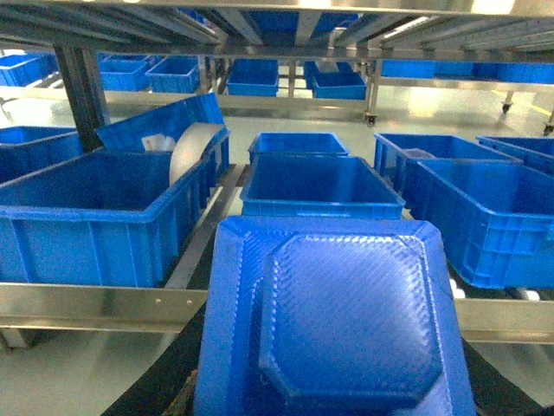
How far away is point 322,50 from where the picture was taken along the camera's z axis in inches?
49.17

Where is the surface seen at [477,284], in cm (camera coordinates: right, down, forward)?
(38.1, 13.3, 68.8)

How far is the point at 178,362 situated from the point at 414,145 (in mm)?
1526

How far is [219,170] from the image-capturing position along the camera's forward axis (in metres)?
1.30

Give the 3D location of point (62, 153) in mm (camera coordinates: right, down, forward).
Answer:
(-754, -217, 1183)

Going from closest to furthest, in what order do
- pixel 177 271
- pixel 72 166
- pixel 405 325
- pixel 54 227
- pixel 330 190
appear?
pixel 405 325
pixel 54 227
pixel 177 271
pixel 72 166
pixel 330 190

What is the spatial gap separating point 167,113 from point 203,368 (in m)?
1.06

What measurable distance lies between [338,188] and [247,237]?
40.30 inches

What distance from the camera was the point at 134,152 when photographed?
1.01m

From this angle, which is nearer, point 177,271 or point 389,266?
point 389,266

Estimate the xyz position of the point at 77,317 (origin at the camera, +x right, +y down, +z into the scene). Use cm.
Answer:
(-38.9, 18.8, 65.5)

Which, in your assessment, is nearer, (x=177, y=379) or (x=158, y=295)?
(x=177, y=379)

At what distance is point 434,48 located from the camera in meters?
1.24

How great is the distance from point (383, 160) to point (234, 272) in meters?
1.36

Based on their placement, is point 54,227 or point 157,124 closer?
point 54,227

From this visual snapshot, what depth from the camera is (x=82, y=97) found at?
1.14m

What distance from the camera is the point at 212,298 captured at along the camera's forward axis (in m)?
0.07

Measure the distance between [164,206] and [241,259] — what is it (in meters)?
0.61

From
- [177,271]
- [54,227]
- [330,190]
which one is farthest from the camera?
[330,190]

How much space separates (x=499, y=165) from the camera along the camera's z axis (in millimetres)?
1014

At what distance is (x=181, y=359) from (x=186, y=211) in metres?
0.80

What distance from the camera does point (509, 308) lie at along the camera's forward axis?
0.64 m

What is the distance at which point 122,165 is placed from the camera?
1.00m
